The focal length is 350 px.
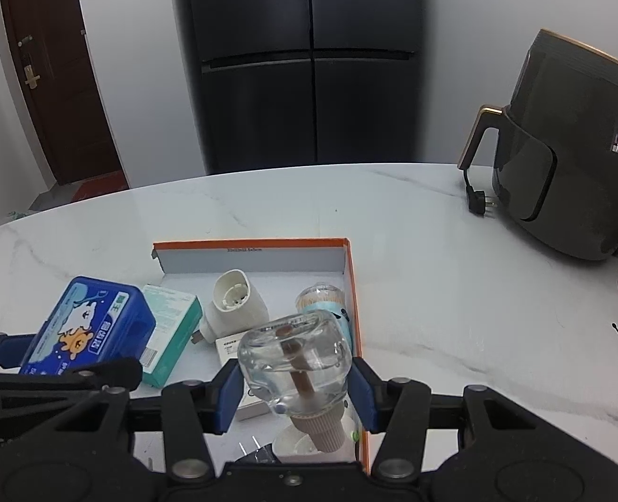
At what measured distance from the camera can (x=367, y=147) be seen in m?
1.399

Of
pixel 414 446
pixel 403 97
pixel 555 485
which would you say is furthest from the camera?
pixel 403 97

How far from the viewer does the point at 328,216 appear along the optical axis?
1.629ft

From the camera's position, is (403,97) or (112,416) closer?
(112,416)

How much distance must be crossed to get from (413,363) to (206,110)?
1.190 m

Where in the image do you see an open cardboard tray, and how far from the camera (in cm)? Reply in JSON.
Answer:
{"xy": [251, 258], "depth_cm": 39.7}

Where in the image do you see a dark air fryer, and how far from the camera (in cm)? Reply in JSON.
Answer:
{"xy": [574, 154], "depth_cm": 33.7}

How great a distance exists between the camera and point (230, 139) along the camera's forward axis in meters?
1.296

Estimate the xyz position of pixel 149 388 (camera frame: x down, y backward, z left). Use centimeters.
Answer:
(13.0, -29.6, 15.3)

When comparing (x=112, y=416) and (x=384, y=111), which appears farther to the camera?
(x=384, y=111)

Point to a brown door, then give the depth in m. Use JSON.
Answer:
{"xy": [51, 60], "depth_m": 1.530}

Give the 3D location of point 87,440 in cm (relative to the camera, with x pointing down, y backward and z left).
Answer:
(3.7, -5.3, 4.4)

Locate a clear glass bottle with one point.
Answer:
(294, 352)

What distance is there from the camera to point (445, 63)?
1.071 m

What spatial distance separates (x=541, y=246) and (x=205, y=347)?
1.558 ft

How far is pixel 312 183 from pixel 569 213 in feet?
1.286

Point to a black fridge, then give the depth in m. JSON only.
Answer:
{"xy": [305, 60], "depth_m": 1.131}

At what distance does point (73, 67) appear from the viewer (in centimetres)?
160.9

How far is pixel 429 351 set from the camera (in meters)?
0.325

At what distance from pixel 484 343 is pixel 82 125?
8.090ft

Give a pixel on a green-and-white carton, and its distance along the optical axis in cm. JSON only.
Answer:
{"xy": [171, 329], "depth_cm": 31.3}

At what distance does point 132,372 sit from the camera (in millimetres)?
151

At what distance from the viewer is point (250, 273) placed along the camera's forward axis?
0.408 metres
